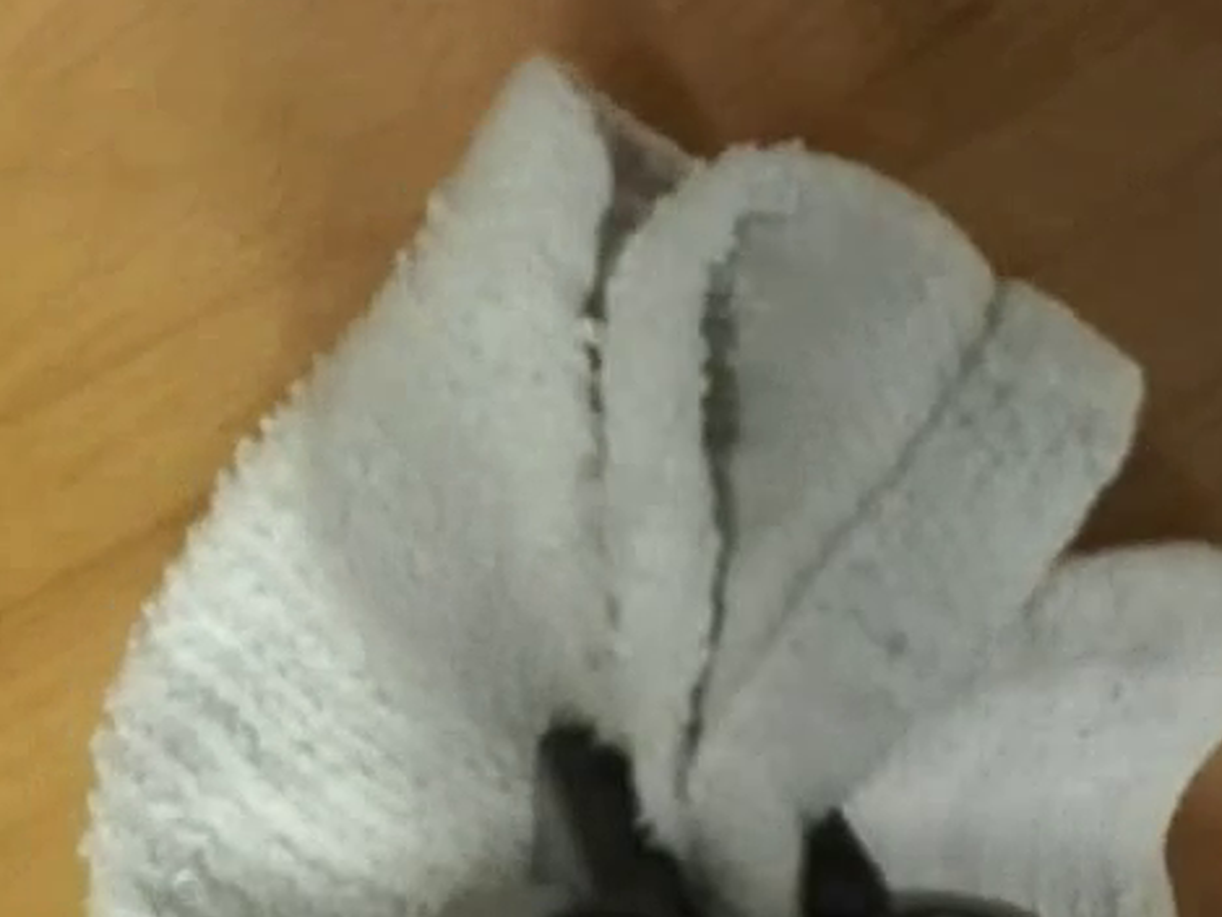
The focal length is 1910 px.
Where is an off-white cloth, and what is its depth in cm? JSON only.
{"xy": [665, 493], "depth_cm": 15.2}
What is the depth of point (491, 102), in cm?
18.6
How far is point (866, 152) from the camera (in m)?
0.18
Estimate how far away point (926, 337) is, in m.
0.15
